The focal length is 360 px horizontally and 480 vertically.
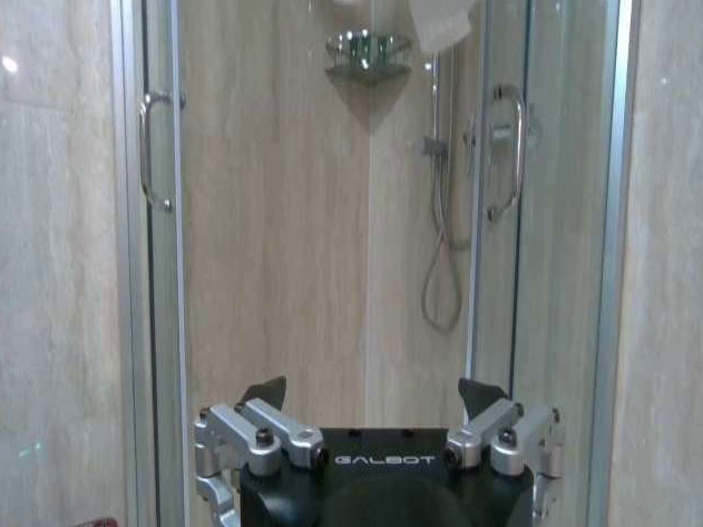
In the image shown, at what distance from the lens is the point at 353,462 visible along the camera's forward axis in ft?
0.403

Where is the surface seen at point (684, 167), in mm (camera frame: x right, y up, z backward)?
(589, 127, -634)

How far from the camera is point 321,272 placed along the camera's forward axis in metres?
1.279

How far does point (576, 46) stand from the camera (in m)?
0.730

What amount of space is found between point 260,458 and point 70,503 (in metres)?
1.102

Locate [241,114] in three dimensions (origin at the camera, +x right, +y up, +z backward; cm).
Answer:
(-32.8, 33.5, -108.9)

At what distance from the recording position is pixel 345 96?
129.1 cm

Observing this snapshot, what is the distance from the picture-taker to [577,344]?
75.5 cm

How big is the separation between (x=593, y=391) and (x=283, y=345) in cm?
86.5

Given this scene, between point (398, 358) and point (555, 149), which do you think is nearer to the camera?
point (555, 149)

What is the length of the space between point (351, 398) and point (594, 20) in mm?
1107

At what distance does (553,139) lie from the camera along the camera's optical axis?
2.605 feet

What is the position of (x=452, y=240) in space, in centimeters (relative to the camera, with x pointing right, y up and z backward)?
(29.9, 5.2, -106.0)

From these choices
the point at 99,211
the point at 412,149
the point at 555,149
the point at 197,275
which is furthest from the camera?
the point at 412,149

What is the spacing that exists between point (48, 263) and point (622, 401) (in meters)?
1.289

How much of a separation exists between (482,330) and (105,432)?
0.951 meters

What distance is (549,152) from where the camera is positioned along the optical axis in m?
0.806

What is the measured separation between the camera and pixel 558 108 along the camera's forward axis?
77.7 centimetres

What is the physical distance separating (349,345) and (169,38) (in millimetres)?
961

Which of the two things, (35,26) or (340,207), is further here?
(340,207)

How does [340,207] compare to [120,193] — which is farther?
[340,207]

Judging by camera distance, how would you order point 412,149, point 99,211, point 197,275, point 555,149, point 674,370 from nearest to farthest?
1. point 674,370
2. point 555,149
3. point 99,211
4. point 197,275
5. point 412,149

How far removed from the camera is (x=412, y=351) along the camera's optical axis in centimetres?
119.0
